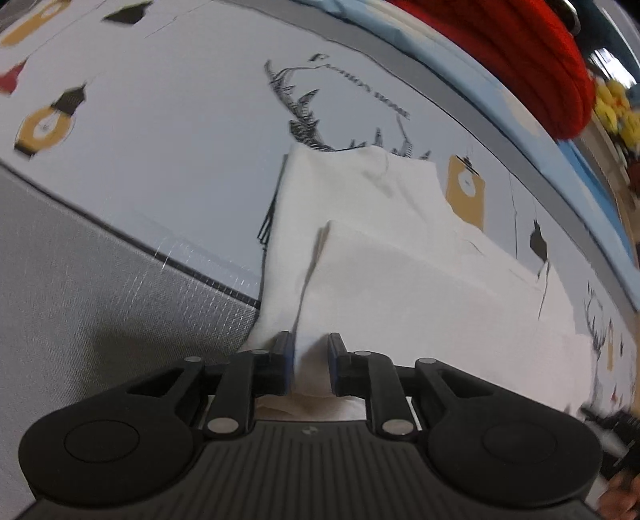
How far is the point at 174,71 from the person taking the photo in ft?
0.65

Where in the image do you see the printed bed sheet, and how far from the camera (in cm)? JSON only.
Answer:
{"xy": [160, 131], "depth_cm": 18.1}

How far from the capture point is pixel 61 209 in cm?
14.1

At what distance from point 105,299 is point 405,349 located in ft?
0.64

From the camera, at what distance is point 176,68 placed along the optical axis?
0.657 ft

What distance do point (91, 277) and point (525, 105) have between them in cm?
79.0

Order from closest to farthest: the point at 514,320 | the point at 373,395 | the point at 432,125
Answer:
the point at 373,395, the point at 514,320, the point at 432,125

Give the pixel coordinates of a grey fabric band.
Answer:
(79, 287)

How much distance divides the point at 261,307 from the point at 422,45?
1.482 feet

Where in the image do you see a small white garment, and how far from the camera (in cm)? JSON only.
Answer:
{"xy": [385, 247], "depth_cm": 20.6}

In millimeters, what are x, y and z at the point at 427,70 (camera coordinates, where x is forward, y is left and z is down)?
(354, -173, -297)

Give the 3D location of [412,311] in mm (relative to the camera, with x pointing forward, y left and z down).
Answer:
(203, -71, 32)

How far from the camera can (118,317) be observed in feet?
0.47

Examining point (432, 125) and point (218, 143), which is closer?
point (218, 143)

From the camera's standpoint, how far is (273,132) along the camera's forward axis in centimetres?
21.5

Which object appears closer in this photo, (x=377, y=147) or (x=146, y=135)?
(x=146, y=135)

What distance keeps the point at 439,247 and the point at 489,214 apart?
0.12 meters

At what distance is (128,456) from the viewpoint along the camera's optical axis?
0.141 ft

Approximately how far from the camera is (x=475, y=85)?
374 millimetres

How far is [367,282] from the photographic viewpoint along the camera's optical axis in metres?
0.19

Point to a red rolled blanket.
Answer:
(532,56)
